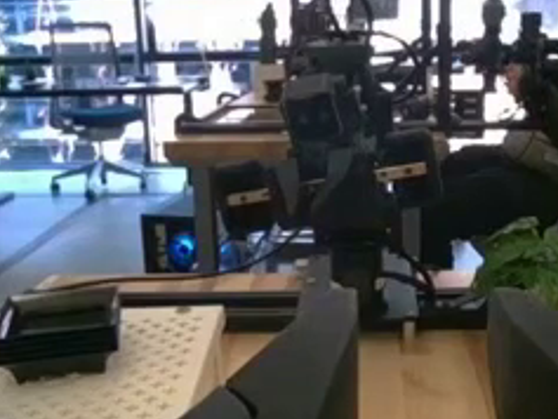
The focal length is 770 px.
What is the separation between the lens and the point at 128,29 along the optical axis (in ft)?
15.122

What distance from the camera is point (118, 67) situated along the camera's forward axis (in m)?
4.649

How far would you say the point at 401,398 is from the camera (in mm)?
650

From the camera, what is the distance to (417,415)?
621 mm

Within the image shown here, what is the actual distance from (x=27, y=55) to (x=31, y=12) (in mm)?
251

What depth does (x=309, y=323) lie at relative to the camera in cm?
9.4

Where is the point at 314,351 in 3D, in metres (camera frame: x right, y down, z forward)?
(0.004, 0.016, 0.084)

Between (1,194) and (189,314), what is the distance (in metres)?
4.938

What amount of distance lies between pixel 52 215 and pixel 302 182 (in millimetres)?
4418

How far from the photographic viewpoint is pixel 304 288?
860 millimetres

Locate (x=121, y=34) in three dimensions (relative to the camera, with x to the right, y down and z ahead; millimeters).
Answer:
(-919, -1042, 4617)

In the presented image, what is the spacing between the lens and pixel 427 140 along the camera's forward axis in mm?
609

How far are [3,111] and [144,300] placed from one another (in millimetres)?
4242

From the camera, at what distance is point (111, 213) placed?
4.752 m

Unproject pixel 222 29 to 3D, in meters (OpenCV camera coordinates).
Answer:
(-0.321, -1.067, 4.549)

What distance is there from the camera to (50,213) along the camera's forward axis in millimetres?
4827

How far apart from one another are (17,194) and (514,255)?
16.143ft

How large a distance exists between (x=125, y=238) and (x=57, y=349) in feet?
12.744
